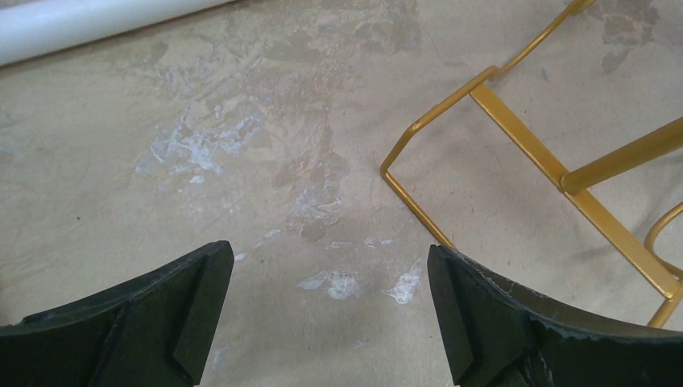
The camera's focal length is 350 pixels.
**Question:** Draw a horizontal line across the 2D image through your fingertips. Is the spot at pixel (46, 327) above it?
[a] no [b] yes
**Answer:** a

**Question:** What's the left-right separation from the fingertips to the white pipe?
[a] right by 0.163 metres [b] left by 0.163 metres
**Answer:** b

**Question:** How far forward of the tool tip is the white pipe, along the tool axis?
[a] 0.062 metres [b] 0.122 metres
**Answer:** b

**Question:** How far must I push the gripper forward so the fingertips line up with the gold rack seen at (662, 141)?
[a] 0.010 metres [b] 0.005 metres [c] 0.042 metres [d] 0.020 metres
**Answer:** d

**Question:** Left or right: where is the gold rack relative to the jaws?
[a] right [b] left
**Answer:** a

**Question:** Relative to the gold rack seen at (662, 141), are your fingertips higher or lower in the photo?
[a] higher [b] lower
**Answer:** b

